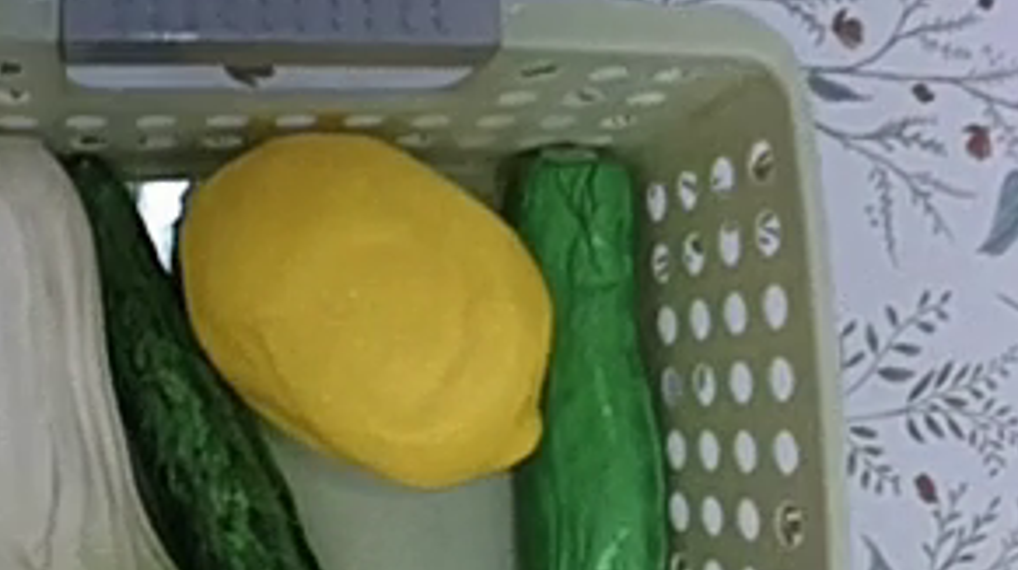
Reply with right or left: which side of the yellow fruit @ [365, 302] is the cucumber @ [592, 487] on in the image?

right

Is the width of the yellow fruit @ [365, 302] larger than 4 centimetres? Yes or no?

yes

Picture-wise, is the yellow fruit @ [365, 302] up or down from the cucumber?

up

